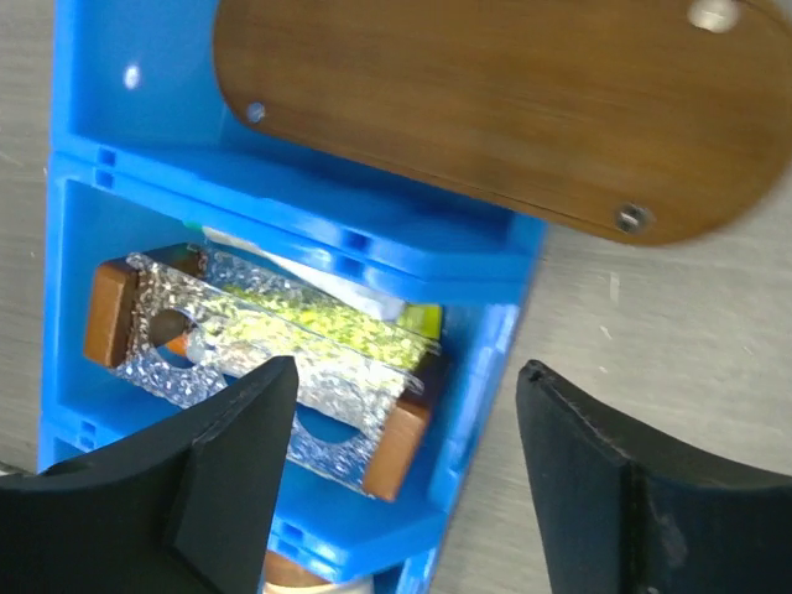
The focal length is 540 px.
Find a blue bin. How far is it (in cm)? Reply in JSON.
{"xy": [144, 123], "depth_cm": 29.1}
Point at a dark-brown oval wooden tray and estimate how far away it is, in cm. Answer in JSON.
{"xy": [584, 111], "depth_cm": 21.9}
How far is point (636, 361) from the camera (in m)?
0.300
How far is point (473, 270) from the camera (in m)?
0.229
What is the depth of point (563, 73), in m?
0.220
